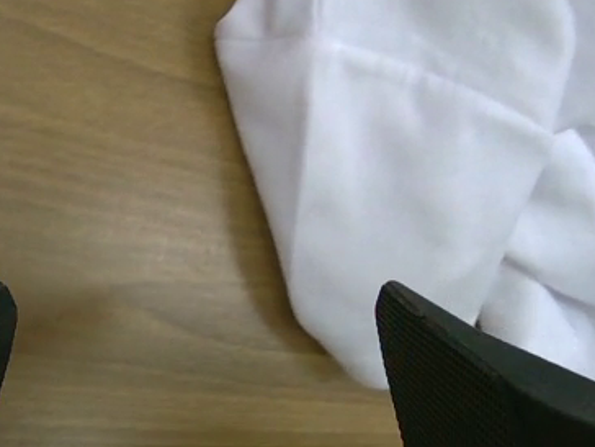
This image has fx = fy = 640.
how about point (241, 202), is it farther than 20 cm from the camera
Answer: yes
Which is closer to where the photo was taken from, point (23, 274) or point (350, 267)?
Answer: point (23, 274)
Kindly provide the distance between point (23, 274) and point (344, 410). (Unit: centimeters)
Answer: 14 cm
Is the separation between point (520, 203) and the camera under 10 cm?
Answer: no
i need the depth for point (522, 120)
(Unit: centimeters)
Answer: 23 cm
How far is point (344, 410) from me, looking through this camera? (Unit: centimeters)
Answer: 26 cm
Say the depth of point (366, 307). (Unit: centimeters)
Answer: 24 cm
